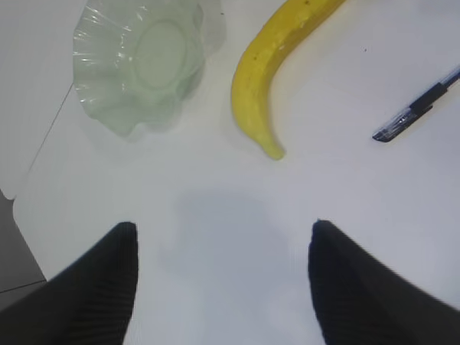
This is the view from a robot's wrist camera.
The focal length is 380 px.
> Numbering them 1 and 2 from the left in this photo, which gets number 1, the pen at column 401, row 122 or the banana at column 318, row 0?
the banana
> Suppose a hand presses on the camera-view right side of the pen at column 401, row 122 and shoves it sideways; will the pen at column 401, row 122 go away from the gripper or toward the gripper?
toward the gripper
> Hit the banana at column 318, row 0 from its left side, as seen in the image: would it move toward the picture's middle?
no
